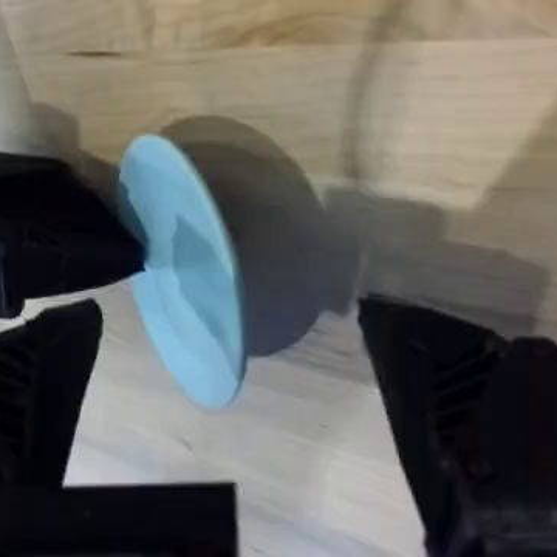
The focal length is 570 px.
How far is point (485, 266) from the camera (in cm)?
19.5
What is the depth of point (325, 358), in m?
0.246
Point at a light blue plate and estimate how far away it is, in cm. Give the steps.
Location: (186, 285)
Endpoints: (164, 139), (205, 405)
Size in pixels = √((205 - 164)² + (405 - 139)²) = 269 px
True size ≈ 11.1 cm
Distance = focal length · true size / size in pixels = 570 · 11.1 / 269 = 23.5 cm
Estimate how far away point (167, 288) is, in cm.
25.6
